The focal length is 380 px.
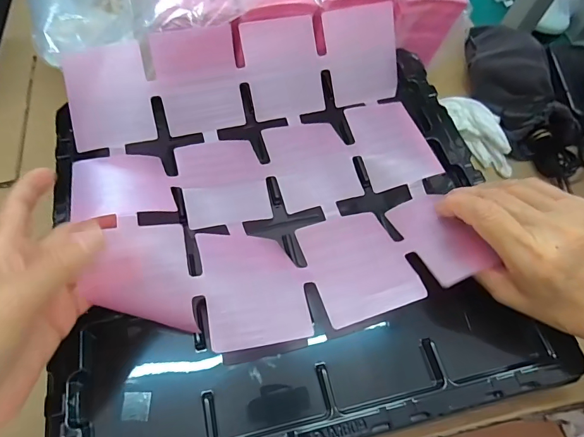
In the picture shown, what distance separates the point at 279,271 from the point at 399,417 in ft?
0.41

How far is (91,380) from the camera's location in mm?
295

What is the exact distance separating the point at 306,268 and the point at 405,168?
13.6 cm

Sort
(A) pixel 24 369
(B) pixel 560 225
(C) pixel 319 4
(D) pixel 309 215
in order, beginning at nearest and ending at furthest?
(A) pixel 24 369, (B) pixel 560 225, (D) pixel 309 215, (C) pixel 319 4

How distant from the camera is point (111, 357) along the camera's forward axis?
32.7cm

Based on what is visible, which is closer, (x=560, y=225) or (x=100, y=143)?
(x=560, y=225)

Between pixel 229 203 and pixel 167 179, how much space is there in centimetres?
5.4

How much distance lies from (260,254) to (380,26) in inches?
10.05

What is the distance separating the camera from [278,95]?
37.1 cm

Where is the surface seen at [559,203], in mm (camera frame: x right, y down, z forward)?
(177, -10, 263)

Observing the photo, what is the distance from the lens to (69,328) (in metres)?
0.25

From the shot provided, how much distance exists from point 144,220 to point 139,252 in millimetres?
23

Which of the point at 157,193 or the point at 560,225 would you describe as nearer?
the point at 560,225

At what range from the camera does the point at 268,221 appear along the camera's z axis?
1.063 feet

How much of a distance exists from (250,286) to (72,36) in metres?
0.37

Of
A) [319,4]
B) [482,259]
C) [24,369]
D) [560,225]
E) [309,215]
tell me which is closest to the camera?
[24,369]

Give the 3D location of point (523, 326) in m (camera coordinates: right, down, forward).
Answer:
(0.178, 0.083, 0.305)

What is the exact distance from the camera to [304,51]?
0.37 m

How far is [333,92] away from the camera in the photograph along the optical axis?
15.14 inches

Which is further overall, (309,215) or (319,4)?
(319,4)

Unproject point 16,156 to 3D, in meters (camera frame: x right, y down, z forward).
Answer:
(-0.312, -0.070, 0.421)

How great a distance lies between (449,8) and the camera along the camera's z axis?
1.284 feet

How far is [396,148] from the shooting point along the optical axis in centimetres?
36.2
